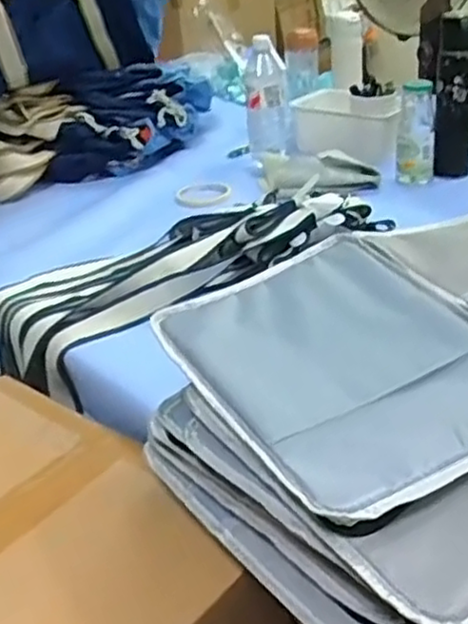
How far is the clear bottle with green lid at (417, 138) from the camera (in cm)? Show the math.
Endpoints: (417, 79), (414, 184)
True size ≈ 18.5 cm
Size in the image = √((417 - 414)² + (184 - 79)²) = 105 px
Focal length ≈ 710 px
Distance from the camera = focal length · true size / size in the image = 710 · 18.5 / 105 = 125.1 cm
